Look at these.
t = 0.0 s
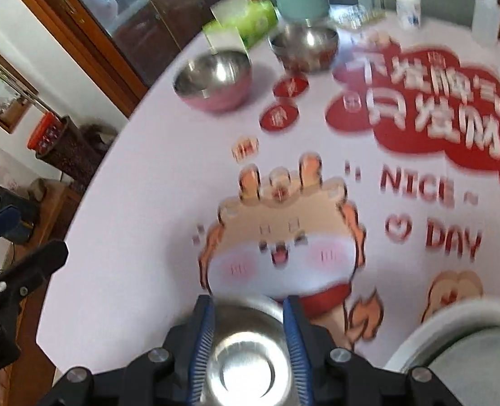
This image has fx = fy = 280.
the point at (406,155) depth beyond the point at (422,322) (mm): 85
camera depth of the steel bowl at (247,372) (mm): 235
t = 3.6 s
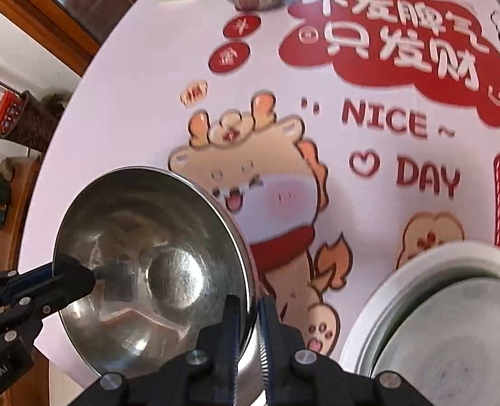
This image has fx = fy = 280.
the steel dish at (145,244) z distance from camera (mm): 154
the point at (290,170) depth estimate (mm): 261
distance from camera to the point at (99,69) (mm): 414
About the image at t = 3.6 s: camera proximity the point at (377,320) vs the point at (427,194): point at (377,320)
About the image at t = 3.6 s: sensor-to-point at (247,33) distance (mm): 333
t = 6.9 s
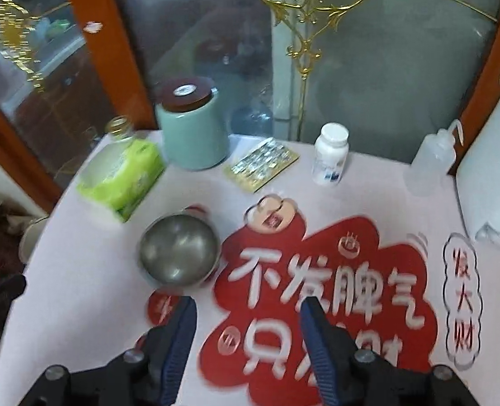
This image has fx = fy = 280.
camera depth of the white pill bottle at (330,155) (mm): 387
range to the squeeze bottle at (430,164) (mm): 368
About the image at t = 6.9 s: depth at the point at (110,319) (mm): 336
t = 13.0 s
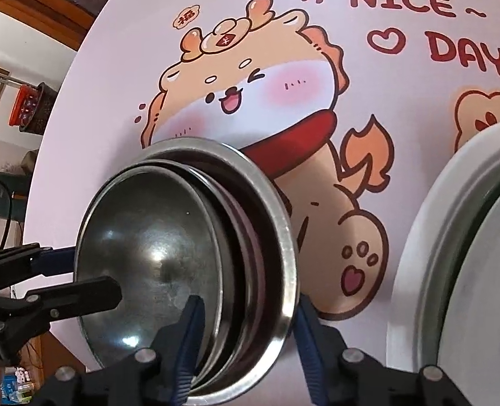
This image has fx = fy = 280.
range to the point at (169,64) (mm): 248
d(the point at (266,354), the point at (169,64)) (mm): 267
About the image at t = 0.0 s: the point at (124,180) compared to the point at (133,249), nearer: point at (133,249)
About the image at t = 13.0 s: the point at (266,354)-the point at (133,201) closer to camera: point at (266,354)
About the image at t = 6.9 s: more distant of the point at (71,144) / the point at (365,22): point at (71,144)
